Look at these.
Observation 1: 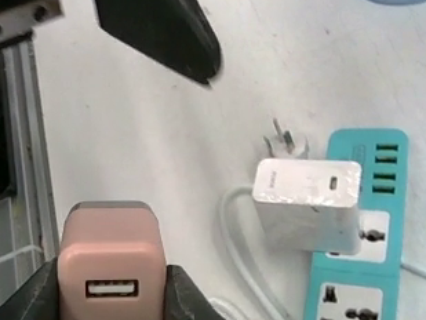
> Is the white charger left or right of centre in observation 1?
Right
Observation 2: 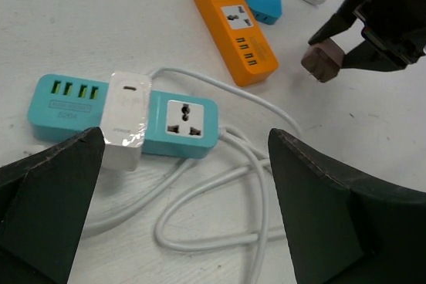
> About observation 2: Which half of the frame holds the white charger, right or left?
Left
